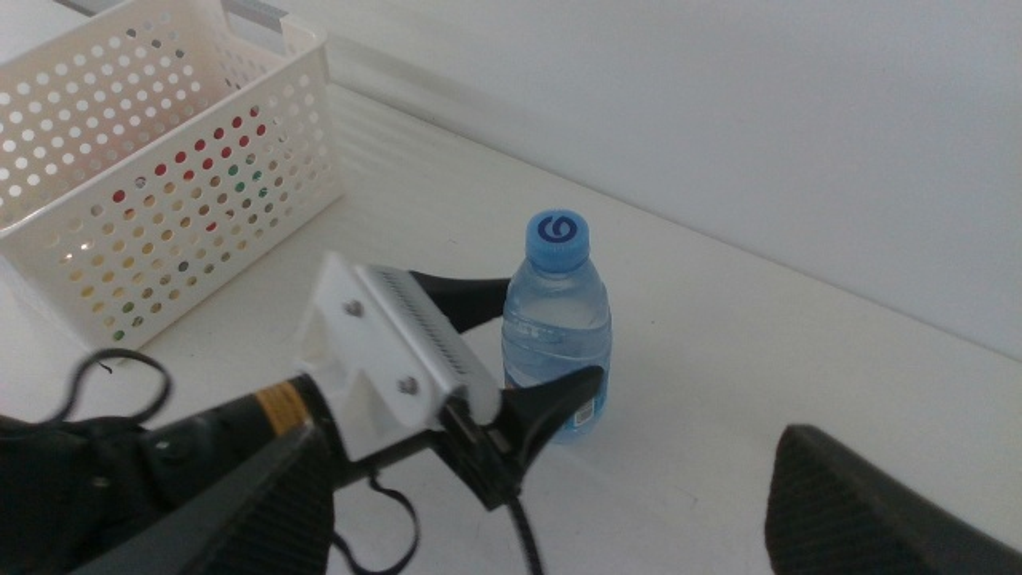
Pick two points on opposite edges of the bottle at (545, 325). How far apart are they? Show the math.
True span ≈ 5.8 cm
Opposite edges: (503, 325), (610, 325)
Apparent span = 610 - 503 = 107 px
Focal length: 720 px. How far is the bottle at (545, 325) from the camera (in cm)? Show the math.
Distance from the camera = focal length × true span / apparent span = 720 × 5.8 / 107 = 39.0 cm
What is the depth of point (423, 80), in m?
0.68
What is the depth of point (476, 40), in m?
0.61
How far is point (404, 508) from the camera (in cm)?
43.5
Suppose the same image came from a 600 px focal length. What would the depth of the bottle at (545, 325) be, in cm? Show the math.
Distance from the camera = focal length × true span / apparent span = 600 × 5.8 / 107 = 32.5 cm
